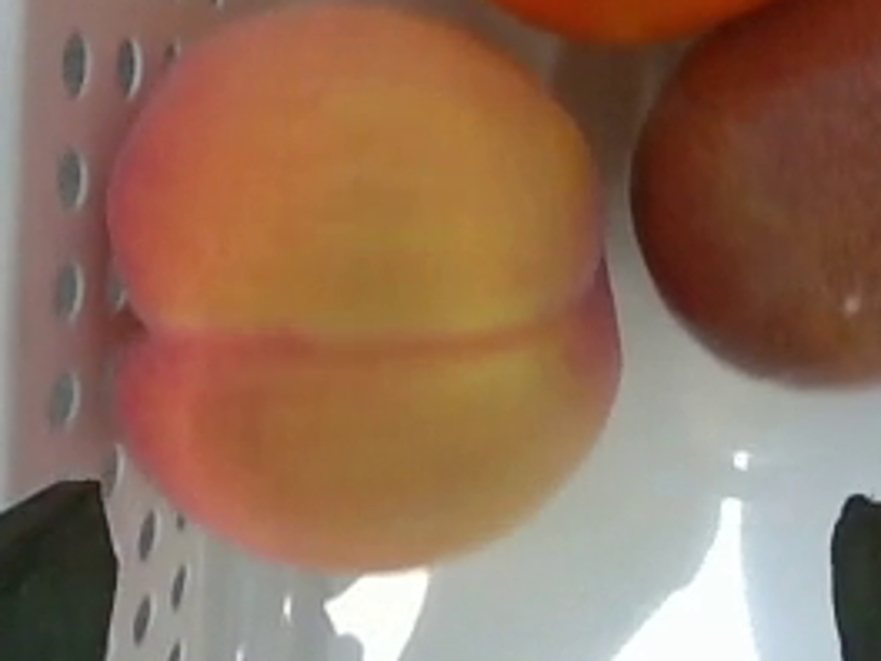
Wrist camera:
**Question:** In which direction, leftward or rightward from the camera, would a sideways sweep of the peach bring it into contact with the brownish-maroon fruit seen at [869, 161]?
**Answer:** rightward

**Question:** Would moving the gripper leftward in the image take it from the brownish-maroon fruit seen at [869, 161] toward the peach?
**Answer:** yes

